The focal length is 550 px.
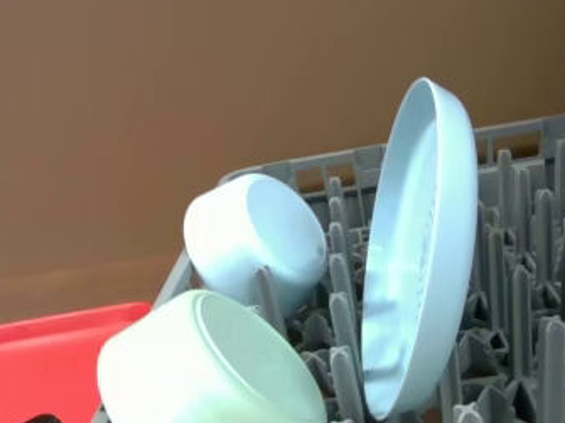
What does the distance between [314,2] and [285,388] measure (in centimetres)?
40.8

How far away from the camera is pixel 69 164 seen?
0.638m

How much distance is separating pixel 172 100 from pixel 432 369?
0.448 meters

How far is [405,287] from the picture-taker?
0.348m

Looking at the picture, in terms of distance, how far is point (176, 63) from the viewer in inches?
22.89

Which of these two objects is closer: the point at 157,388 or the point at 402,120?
the point at 157,388

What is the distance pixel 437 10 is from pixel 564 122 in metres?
0.166

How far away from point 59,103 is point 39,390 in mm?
307

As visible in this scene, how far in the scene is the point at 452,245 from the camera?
0.214m

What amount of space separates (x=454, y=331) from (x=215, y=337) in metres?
0.104

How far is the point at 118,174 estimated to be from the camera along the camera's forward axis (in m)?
0.636

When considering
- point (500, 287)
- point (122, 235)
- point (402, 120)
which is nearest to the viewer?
point (402, 120)

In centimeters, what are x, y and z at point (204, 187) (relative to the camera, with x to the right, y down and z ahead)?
(-8.5, -2.6, 63.1)

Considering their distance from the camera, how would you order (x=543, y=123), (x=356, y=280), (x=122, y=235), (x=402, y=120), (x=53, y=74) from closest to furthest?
(x=402, y=120)
(x=356, y=280)
(x=543, y=123)
(x=53, y=74)
(x=122, y=235)

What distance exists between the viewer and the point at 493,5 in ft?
1.721

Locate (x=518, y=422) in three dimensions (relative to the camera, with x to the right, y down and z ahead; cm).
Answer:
(13.6, 12.1, 29.7)

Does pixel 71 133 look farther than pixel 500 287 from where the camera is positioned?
Yes

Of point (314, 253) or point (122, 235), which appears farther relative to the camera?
point (122, 235)

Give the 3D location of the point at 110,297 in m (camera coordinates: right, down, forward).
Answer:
(-0.181, 0.092, 0.594)

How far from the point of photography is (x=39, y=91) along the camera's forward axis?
610 millimetres

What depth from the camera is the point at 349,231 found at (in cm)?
50.4

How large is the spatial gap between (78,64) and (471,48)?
1.321 feet

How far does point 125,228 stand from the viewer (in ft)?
2.170
